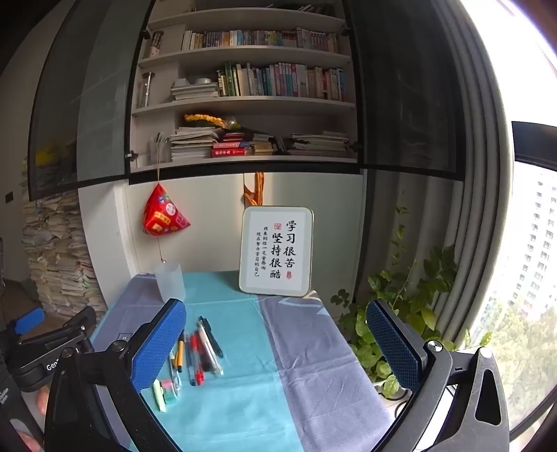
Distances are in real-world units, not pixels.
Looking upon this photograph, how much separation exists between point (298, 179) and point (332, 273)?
0.48 m

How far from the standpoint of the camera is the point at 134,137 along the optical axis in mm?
726

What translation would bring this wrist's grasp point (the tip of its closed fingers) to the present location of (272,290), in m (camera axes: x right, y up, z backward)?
(-0.012, -0.104, -0.431)

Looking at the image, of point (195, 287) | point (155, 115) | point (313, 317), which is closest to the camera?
point (313, 317)

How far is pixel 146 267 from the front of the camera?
0.85 m

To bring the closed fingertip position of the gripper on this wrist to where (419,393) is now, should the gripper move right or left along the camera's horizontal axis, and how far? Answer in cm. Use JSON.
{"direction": "right", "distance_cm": 4.2}

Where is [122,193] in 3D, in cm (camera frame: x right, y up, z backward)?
(-65.5, 18.9, -72.5)

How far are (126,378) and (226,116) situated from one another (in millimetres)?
1107

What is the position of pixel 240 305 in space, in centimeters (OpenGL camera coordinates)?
(-9.2, -17.0, -51.8)

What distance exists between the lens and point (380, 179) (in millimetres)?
878

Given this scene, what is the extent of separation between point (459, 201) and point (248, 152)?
2.598 ft

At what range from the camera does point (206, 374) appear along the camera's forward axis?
1.009 ft

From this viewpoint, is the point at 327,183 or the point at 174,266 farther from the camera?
the point at 327,183

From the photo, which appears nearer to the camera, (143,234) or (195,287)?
(195,287)

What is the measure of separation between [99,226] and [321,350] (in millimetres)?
952

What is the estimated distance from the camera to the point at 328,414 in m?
0.23

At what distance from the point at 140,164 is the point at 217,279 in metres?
0.65

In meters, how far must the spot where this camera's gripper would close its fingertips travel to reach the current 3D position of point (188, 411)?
0.29

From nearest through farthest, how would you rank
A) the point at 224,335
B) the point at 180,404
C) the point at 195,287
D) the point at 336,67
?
the point at 180,404 → the point at 224,335 → the point at 195,287 → the point at 336,67

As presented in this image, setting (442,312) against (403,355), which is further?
(442,312)

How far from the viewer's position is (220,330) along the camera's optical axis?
1.403 ft

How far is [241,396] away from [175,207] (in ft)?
2.22

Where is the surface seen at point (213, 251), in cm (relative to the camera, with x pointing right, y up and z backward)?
(-26.9, -5.9, -88.0)

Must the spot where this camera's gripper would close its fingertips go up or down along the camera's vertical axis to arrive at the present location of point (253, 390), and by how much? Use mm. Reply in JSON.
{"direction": "down", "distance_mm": 214}

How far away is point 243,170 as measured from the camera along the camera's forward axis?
2.679 feet

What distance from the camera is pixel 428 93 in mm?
429

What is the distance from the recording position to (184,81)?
69.0 centimetres
